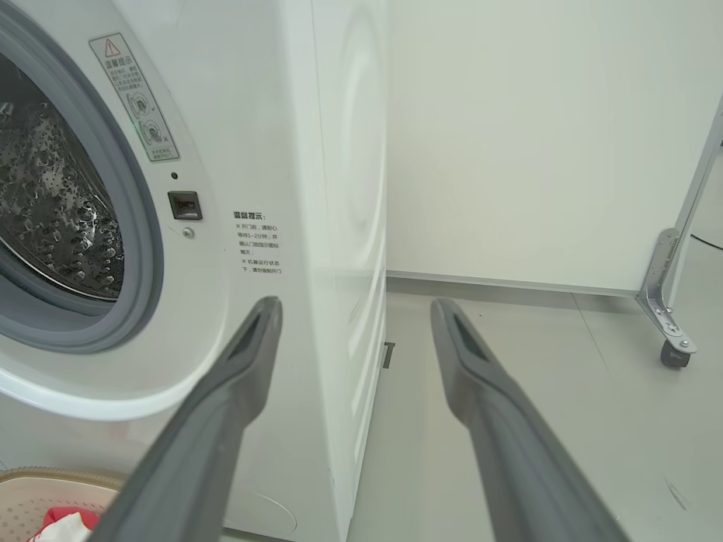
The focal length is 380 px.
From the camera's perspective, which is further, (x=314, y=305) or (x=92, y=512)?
(x=92, y=512)

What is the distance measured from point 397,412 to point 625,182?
653mm

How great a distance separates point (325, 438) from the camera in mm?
348

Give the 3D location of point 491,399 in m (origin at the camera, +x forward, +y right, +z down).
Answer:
(0.080, 0.027, 0.027)

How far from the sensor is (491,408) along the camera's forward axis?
79mm

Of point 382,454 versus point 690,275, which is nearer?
point 382,454

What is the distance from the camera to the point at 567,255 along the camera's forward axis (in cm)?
89.2

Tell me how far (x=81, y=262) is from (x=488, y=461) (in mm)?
725

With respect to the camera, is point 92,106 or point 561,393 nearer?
point 92,106

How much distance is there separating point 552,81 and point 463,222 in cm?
30.8

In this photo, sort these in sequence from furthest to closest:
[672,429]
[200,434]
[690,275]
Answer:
[690,275], [672,429], [200,434]

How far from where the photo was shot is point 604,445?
2.054ft

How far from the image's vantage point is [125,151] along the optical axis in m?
0.266

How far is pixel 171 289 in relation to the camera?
0.315 metres

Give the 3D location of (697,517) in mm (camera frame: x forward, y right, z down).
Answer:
(515, 477, 349)

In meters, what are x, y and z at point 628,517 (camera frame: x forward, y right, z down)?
(0.515, 0.376, 0.346)

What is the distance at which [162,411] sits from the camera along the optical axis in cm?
36.0

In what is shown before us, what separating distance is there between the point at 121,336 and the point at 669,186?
3.233 ft

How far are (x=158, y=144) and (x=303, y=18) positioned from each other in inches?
4.92

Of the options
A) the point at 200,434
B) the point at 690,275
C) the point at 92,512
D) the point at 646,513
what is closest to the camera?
the point at 200,434

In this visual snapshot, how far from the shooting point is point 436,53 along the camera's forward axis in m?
0.752

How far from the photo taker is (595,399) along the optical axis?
0.716m

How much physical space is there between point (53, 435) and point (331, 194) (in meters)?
0.460
